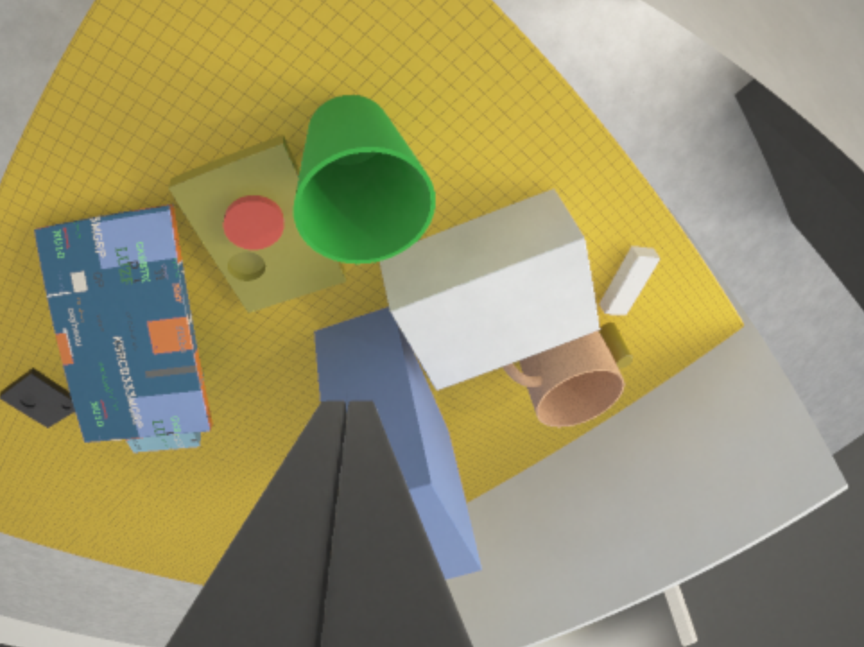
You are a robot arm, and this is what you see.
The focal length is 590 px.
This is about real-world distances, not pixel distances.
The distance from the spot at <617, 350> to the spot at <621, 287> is 2.9 inches.
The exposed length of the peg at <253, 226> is 0.3 inches.
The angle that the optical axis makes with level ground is 42 deg.
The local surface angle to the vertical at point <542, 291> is 90 deg.
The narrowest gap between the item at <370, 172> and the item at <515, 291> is 3.1 inches.
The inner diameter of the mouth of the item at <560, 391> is 3.4 inches.
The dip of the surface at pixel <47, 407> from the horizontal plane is 0 deg.
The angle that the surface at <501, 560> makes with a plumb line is 0 deg.
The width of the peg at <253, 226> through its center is 1.8 inches.
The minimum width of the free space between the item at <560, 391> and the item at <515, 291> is 0.5 inches.
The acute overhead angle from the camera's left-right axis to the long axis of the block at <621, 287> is 76 deg.
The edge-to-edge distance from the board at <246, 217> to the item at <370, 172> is 0.5 inches.
